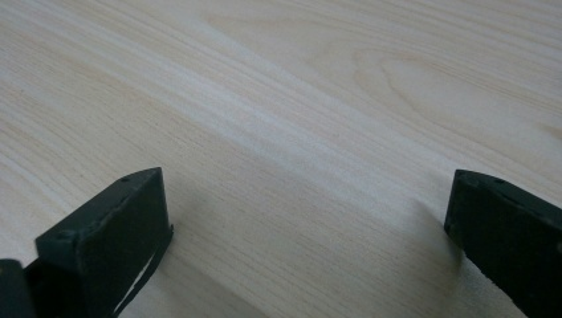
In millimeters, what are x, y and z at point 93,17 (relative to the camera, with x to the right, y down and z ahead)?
(-95, -72, 145)

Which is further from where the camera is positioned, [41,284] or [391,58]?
[391,58]

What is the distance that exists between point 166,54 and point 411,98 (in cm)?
11.2

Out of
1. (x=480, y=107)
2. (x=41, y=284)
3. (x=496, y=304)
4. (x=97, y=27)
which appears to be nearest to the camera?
(x=41, y=284)

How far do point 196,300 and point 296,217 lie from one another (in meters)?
0.040

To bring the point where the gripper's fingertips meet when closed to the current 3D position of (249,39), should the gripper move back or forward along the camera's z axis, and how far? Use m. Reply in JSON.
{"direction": "forward", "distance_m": 0.026}

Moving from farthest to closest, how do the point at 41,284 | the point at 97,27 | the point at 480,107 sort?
the point at 97,27 > the point at 480,107 > the point at 41,284

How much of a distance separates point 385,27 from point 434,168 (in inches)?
3.07

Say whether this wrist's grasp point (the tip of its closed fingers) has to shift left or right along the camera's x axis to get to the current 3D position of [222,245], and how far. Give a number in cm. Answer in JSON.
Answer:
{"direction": "left", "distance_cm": 2.8}

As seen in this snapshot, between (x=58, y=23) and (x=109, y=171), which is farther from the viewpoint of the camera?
(x=58, y=23)

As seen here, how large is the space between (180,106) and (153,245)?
0.065 meters

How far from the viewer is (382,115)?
0.118 m

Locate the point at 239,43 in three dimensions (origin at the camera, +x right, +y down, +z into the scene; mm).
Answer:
(-20, -55, 137)

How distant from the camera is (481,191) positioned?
0.073m

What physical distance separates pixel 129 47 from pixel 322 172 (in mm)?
109

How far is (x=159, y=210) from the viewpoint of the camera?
75 mm

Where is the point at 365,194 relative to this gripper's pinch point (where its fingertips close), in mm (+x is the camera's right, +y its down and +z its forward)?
(21, 6, -9)

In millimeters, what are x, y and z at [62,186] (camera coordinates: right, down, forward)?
(-79, 10, 104)

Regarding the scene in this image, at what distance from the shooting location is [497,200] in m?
0.068

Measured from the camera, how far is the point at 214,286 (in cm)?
8.9

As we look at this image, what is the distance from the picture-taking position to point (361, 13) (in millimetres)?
147

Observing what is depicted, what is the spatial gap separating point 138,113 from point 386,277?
11.2 cm

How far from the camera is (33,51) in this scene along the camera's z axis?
5.30 inches

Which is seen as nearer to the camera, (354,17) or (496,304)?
(496,304)

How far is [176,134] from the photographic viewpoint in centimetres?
11.4

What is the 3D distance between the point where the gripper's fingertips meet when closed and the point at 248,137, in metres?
0.026

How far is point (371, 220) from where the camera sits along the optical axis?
0.099 metres
